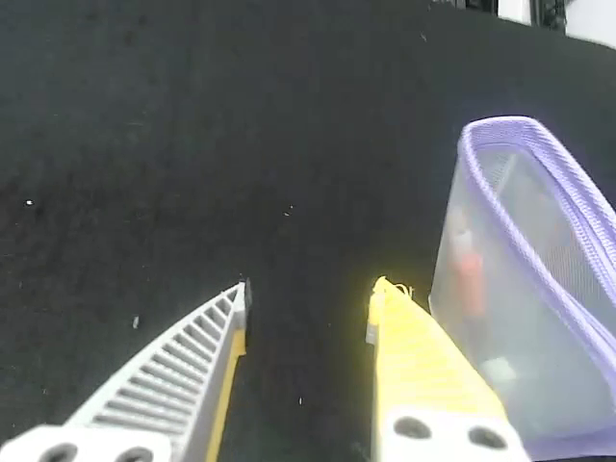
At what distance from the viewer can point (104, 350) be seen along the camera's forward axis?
312 mm

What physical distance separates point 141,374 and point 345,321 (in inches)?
10.13

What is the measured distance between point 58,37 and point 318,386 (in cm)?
34.6

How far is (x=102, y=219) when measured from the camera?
0.332 meters

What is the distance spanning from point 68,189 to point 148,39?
0.458 ft

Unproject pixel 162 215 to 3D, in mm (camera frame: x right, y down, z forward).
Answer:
(-103, -9, 337)

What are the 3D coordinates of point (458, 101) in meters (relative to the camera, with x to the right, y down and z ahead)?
(0.143, -0.109, 0.386)

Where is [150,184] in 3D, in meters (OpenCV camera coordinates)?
(-0.113, -0.033, 0.341)

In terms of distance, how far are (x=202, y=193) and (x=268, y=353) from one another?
0.132m

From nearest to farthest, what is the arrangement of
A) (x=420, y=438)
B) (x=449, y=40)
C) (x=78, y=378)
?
1. (x=420, y=438)
2. (x=78, y=378)
3. (x=449, y=40)

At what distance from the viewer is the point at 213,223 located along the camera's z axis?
340 mm

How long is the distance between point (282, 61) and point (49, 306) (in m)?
0.264

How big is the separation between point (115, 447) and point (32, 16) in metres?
0.402

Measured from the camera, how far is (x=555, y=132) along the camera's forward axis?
39.2 centimetres

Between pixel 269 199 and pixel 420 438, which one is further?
pixel 269 199

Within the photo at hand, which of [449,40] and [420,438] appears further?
[449,40]

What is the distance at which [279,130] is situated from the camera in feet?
1.187

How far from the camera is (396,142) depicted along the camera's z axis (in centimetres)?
37.1

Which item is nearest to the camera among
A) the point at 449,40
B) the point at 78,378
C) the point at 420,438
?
the point at 420,438

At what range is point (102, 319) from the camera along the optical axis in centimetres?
31.6

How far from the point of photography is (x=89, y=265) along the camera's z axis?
0.324 metres

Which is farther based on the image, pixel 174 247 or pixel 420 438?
pixel 174 247

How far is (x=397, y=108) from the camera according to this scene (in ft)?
1.240
